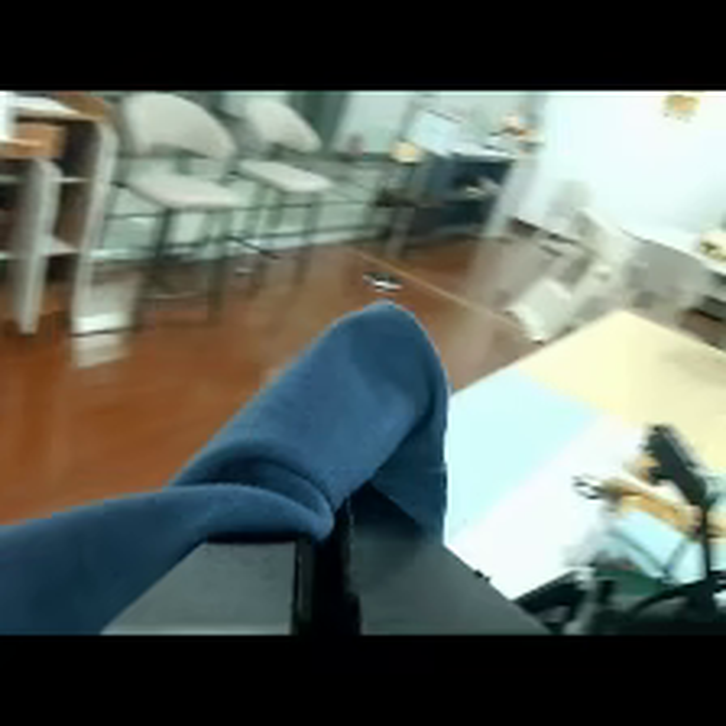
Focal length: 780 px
Query: Estimate the distance from the camera to the surface at (455, 487).
Result: 143 cm
Query: How far off is the surface at (455, 461) from whoever took this picture?
Result: 152 cm
Query: How far off is the surface at (455, 461) from the surface at (455, 487)?
Result: 10 cm
